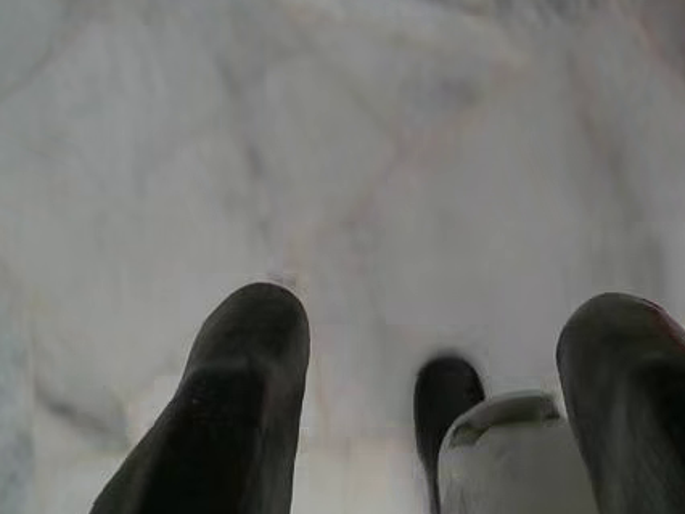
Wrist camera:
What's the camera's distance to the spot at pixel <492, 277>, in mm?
The depth is 641 millimeters.
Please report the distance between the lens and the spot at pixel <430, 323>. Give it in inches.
Looks like 25.4 inches.
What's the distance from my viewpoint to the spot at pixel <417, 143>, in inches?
It's roughly 25.8 inches from the lens.
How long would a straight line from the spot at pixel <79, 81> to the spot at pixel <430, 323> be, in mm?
Somewhere around 431 millimeters.
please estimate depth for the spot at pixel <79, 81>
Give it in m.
0.691 meters or so.
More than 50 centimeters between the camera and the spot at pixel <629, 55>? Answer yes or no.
yes
